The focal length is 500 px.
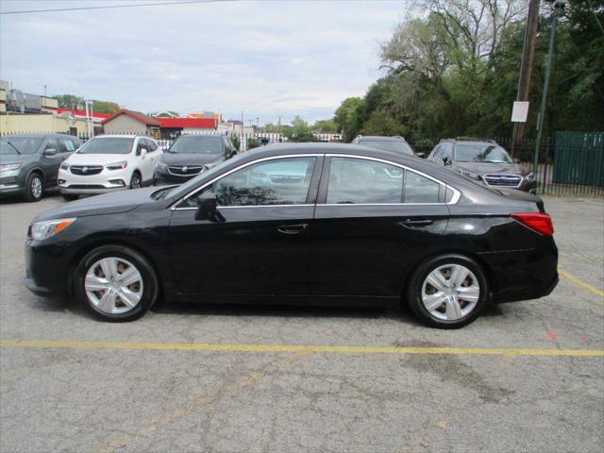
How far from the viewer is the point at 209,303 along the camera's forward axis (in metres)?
4.79

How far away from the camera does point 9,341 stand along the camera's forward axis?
13.7 ft

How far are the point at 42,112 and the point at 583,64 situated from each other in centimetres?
6730

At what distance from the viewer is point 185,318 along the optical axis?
467 cm

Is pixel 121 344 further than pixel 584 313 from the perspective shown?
No

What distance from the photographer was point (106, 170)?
12203 millimetres

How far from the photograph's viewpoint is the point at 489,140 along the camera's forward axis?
14.9m

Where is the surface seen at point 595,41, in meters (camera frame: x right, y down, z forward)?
(11.62, -7.33, 19.72)

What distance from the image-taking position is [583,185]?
1683 cm

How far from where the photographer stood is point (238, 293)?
177 inches

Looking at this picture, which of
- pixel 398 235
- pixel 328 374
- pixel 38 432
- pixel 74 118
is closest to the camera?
pixel 38 432

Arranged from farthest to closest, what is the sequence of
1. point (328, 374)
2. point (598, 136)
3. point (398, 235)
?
point (598, 136) → point (398, 235) → point (328, 374)

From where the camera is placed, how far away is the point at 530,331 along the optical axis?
452cm

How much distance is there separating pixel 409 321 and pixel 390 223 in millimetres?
993

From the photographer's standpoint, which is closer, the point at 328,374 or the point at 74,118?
the point at 328,374

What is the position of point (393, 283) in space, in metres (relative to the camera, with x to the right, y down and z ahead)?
(0.81, 0.51, 4.45)

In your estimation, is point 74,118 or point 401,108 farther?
point 74,118

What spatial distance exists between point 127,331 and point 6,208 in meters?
9.27

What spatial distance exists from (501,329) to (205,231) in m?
2.83

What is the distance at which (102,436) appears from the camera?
2898 millimetres

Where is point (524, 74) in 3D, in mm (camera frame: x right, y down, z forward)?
(7133, -4892, 16016)

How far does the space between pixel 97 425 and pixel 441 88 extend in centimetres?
4640

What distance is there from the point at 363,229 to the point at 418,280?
26.3 inches
